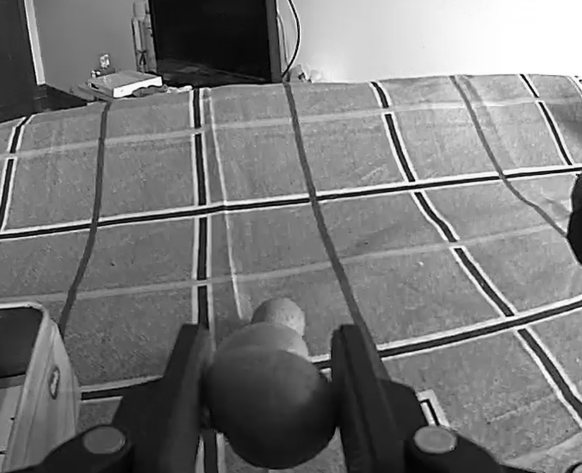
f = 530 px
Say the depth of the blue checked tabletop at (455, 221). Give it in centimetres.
34.0 centimeters
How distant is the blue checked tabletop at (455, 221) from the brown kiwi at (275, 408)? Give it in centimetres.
27.0 centimeters
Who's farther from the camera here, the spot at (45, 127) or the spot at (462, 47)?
the spot at (462, 47)
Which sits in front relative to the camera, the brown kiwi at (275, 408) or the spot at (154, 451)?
the spot at (154, 451)
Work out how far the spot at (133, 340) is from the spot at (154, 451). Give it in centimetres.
18.3 centimeters
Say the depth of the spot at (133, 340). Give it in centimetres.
25.1 centimeters
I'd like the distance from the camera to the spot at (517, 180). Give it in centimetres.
39.3 centimeters
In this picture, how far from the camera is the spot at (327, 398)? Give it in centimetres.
10.3 centimeters
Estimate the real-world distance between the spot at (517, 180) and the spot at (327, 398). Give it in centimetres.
34.7 centimeters
